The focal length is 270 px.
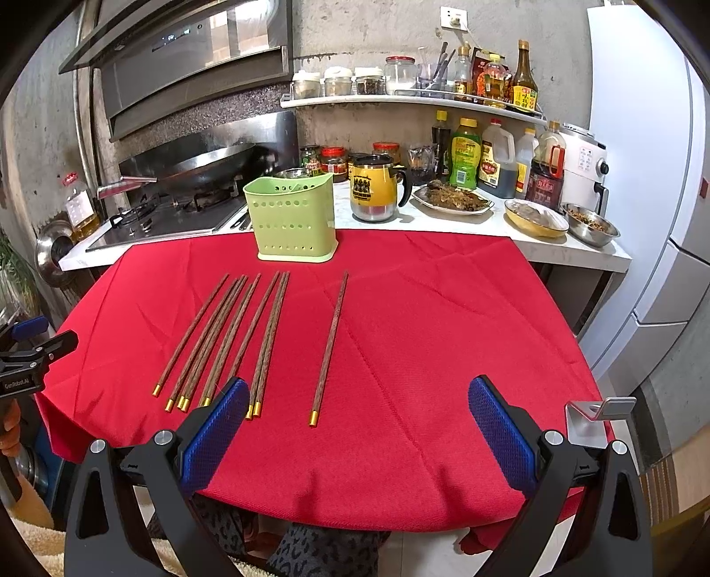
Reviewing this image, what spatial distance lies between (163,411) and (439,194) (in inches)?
27.96

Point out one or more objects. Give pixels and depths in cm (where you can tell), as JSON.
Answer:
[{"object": "yellow mug", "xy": [374, 189], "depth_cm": 51.8}, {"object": "white cooker", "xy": [581, 164]}, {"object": "fridge", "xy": [656, 222]}]

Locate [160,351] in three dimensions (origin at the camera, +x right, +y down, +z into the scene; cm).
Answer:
(-27.8, 6.8, 30.8)

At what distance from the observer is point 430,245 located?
1.612 feet

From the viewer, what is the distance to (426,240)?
1.654ft

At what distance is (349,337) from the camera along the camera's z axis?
32.8cm

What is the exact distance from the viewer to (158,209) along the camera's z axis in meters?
0.787

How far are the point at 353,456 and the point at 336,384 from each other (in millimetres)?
82

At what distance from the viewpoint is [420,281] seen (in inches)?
16.06

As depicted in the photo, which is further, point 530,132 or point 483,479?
point 530,132

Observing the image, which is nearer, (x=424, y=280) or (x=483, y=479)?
(x=483, y=479)

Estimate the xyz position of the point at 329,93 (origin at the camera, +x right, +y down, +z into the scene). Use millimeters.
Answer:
(-83, -609, 621)

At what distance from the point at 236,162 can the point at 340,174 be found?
1.093 feet

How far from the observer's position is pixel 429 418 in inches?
9.65

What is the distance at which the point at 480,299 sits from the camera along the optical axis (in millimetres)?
372

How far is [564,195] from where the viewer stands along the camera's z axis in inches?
23.66

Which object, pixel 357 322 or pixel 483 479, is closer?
pixel 483 479

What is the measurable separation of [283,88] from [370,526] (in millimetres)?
1050
